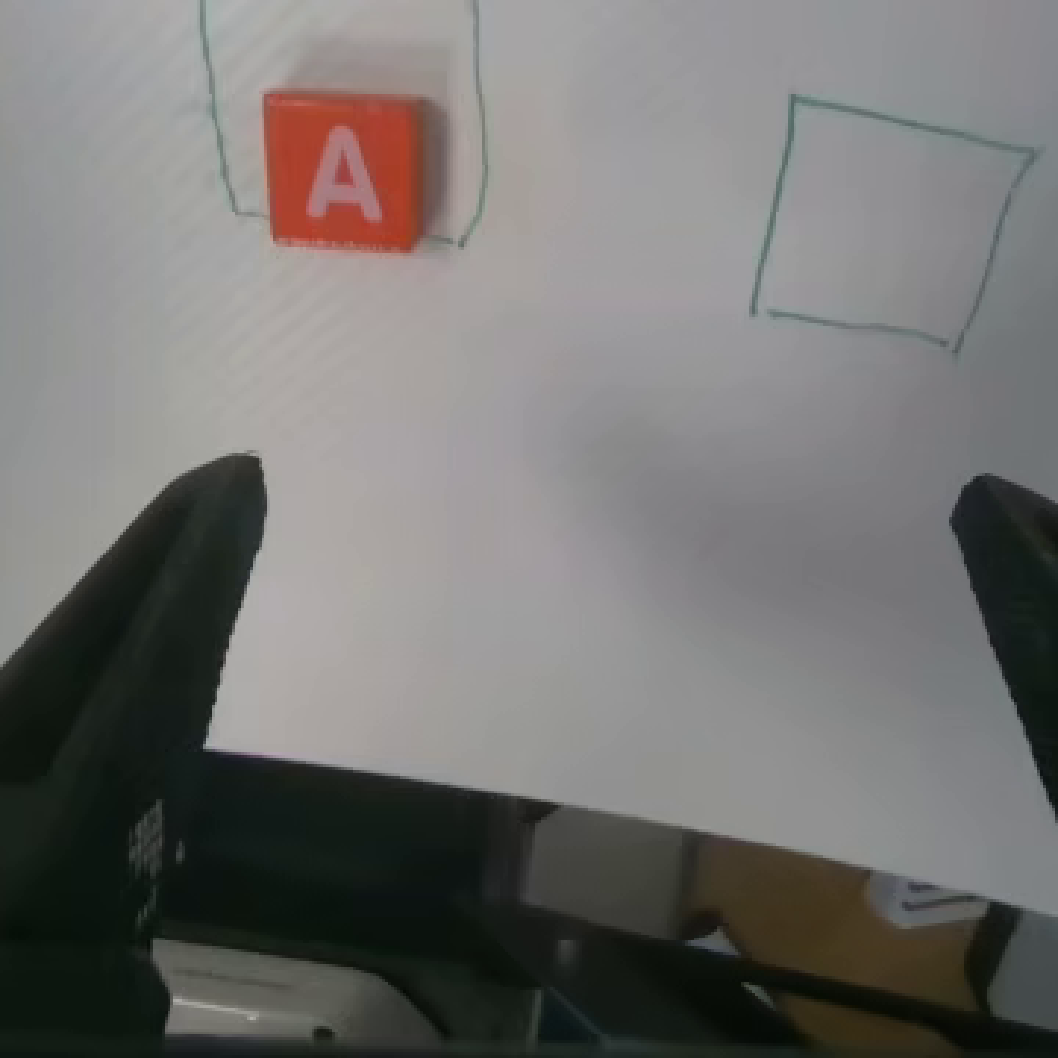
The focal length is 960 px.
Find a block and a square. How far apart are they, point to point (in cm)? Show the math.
Block: at (342, 136), depth ≈ 18.9 cm
Square: at (897, 189), depth ≈ 20.1 cm
Offset in the image plane ≈ 11.5 cm
Depth offset = 20.1 - 18.9 = 1.2 cm
Straight-line distance = √(offset in the image plane² + depth offset²) = √(11.5² + 1.2²) = 11.6 cm
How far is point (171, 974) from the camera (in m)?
0.327
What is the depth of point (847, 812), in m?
0.286
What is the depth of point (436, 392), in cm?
22.9
